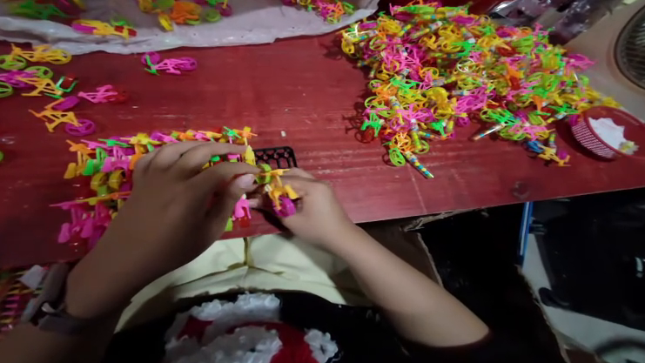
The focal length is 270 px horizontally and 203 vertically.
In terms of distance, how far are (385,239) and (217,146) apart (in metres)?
0.662

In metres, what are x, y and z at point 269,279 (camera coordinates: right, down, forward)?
(-0.076, 0.178, 0.429)

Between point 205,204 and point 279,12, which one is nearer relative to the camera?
point 205,204

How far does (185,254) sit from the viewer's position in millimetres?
220

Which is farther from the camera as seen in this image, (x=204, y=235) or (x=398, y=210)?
(x=398, y=210)

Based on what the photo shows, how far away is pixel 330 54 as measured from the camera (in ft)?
1.500

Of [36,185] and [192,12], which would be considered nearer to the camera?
[36,185]

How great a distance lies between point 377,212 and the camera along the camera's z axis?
388 mm

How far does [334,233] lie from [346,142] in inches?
7.21

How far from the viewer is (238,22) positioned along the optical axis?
0.434 metres

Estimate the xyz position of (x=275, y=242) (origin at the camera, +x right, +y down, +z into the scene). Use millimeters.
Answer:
(-74, 121, 456)

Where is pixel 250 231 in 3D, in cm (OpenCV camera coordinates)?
(-8.8, 7.6, 35.1)

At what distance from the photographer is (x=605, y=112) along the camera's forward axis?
555mm

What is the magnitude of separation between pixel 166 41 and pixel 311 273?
52.4 cm

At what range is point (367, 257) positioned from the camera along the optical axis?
323mm

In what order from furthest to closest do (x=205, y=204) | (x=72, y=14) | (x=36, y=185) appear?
(x=72, y=14)
(x=36, y=185)
(x=205, y=204)

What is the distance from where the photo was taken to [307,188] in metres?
0.306

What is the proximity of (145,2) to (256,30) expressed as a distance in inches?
7.75

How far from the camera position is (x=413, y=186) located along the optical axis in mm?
421

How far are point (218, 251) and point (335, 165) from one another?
0.257 m

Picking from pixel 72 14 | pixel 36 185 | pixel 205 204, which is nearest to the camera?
pixel 205 204

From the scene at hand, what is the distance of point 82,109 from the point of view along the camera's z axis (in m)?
0.346

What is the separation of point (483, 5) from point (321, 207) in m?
0.659
